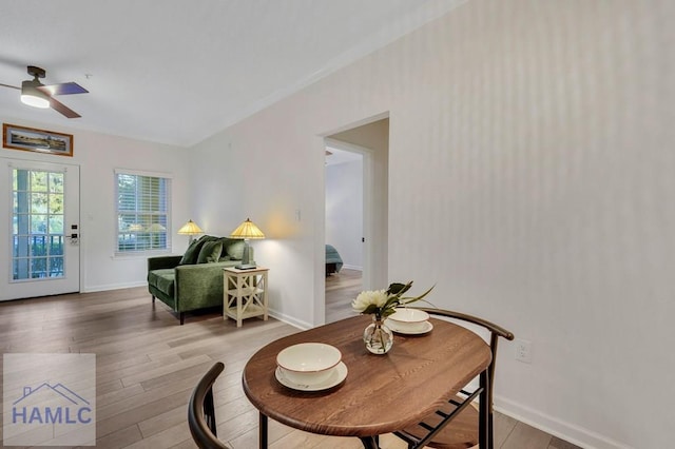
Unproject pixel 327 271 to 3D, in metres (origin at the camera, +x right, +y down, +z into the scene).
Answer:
(-0.20, 0.96, 6.39)

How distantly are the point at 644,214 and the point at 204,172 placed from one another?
219 inches

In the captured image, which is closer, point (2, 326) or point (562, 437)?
point (562, 437)

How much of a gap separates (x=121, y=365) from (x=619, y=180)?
350 centimetres

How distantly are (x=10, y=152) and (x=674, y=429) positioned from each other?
707 centimetres

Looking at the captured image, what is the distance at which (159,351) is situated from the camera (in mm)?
2764

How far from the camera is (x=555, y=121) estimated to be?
1693 millimetres

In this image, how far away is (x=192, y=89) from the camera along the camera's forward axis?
3.60 meters

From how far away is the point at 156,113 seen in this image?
172 inches

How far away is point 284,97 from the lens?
365cm

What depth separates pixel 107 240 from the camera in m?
5.16

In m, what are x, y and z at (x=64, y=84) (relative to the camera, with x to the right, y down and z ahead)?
(-2.52, -1.29, 2.89)

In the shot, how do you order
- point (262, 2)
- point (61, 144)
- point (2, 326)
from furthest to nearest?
point (61, 144)
point (2, 326)
point (262, 2)

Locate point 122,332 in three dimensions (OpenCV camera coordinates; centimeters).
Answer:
(-220, 111, 321)

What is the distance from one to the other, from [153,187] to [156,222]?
65 cm

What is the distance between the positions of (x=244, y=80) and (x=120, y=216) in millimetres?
3588

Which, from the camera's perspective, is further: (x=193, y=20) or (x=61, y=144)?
(x=61, y=144)

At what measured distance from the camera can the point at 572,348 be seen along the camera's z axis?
1.65 metres

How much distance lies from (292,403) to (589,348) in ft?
5.34

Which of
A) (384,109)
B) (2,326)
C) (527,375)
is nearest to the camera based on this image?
(527,375)

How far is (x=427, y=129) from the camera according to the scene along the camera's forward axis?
2252mm

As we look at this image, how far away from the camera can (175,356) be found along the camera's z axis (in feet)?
8.76

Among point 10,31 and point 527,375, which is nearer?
point 527,375
